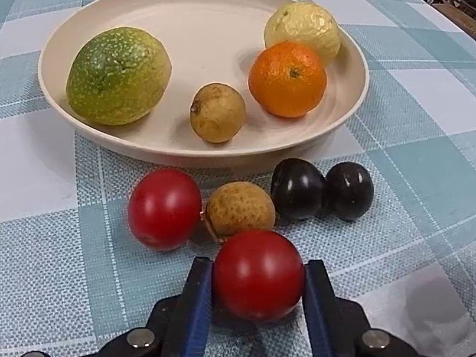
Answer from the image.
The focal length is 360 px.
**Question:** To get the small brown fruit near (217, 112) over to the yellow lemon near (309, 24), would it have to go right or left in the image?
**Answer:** right

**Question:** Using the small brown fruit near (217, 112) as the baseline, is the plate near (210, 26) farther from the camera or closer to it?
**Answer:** farther

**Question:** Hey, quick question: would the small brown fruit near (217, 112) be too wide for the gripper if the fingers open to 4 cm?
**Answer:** nope

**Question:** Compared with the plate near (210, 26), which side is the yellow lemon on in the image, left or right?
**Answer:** right

